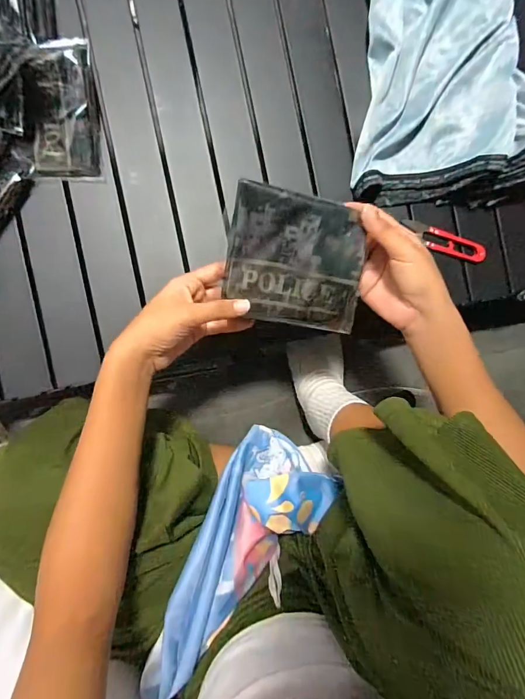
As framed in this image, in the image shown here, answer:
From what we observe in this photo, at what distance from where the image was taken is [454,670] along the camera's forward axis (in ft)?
0.718

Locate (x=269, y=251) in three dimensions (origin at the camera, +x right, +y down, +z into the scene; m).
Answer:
(0.007, -0.089, 0.344)

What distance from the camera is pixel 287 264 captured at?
0.349 metres

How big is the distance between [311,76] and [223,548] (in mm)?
571

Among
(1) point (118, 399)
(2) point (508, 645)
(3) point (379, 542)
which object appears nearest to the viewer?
(2) point (508, 645)

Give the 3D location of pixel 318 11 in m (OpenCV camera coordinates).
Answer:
(0.071, -0.430, 0.481)

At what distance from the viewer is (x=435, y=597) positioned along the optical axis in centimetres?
24.1

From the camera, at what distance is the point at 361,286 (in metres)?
0.380

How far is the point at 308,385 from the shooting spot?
0.512m

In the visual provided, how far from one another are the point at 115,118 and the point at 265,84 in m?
0.187

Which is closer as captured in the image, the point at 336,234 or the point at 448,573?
the point at 448,573

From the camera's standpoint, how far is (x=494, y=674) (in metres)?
0.211

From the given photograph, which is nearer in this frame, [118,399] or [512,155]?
[118,399]

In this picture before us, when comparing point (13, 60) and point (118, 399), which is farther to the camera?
point (13, 60)

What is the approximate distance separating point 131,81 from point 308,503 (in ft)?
1.795

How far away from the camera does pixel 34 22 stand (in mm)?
403

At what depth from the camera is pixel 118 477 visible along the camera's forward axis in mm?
325

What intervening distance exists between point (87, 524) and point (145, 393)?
0.372ft

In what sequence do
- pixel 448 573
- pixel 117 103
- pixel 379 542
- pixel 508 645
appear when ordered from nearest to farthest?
pixel 508 645 → pixel 448 573 → pixel 379 542 → pixel 117 103

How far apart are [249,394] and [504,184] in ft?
1.391

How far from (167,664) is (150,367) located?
297 mm

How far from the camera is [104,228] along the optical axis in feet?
1.469

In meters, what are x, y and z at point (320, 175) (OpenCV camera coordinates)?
(0.073, -0.219, 0.478)
